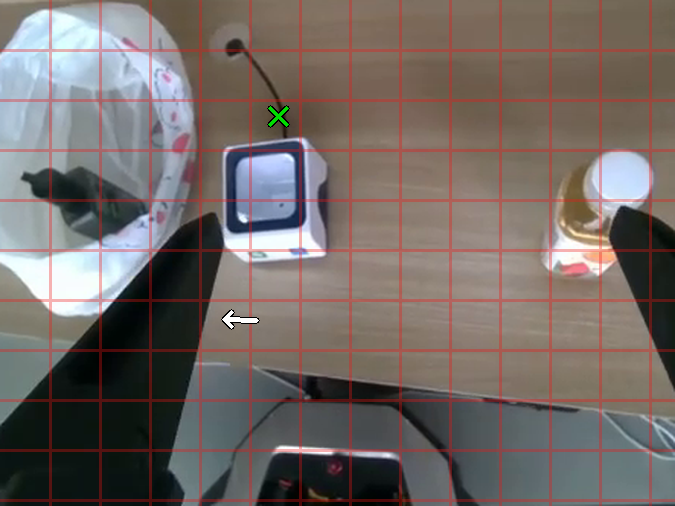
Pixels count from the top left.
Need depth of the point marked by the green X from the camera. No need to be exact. 600 millimeters
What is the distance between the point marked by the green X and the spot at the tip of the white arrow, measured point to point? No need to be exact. 245 millimeters
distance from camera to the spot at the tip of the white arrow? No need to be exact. 546 millimeters
